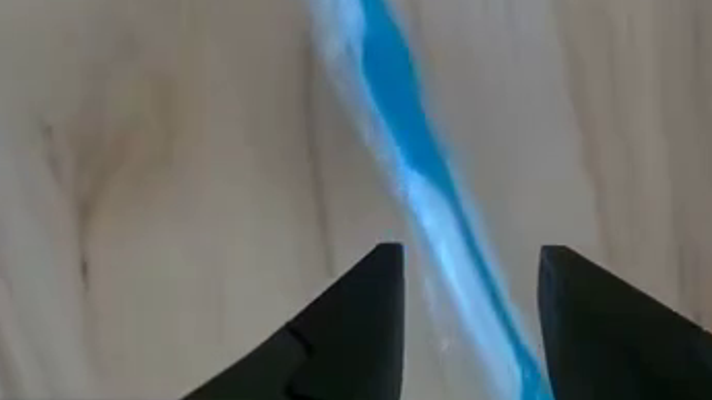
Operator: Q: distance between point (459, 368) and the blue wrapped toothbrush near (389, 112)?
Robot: Roughly 6.1 cm
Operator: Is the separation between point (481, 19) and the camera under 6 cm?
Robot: No
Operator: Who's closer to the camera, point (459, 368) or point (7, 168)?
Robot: Point (7, 168)
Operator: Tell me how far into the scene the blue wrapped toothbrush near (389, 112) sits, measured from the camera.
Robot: Roughly 13.6 cm
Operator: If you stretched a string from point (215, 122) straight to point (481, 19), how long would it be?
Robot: Roughly 5.7 cm
